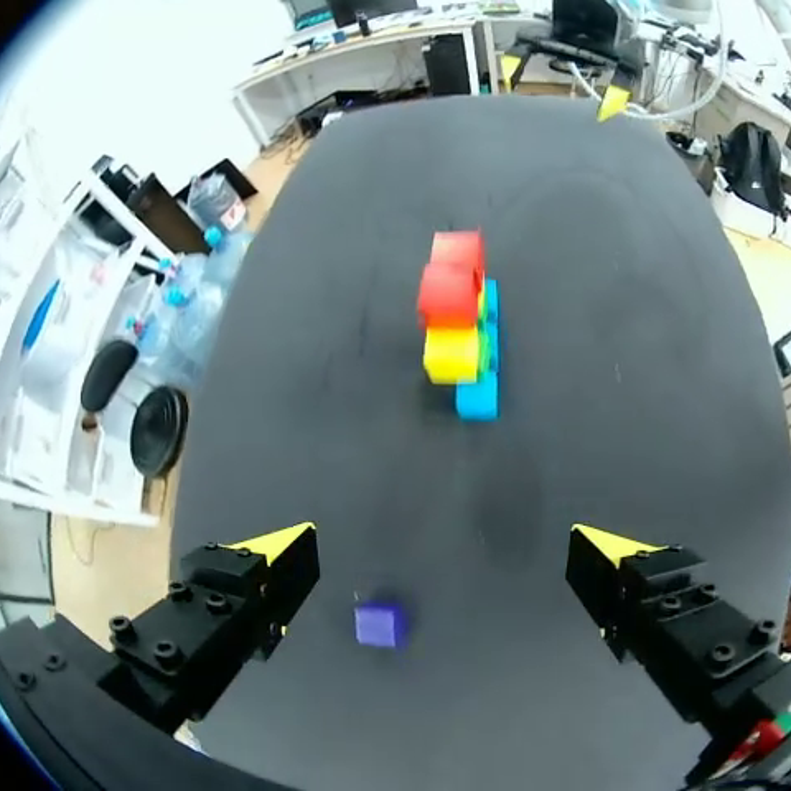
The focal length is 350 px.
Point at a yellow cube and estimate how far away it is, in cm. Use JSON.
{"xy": [452, 350], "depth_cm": 21.1}
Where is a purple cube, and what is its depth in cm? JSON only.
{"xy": [379, 622], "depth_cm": 21.5}
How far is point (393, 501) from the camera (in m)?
0.275
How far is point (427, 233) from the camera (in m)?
0.368
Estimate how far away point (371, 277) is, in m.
0.357
